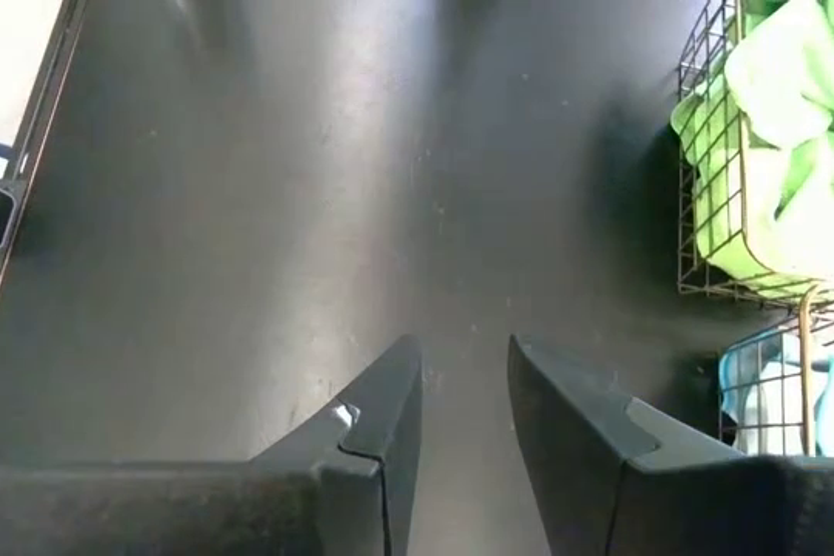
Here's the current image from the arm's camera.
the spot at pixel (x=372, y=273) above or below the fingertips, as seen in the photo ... above
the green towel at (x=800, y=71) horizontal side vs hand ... right
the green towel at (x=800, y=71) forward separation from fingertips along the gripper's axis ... 0.27 m
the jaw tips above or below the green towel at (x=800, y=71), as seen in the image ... below
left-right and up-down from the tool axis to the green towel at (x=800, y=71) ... 0.24 m to the right, 0.07 m up
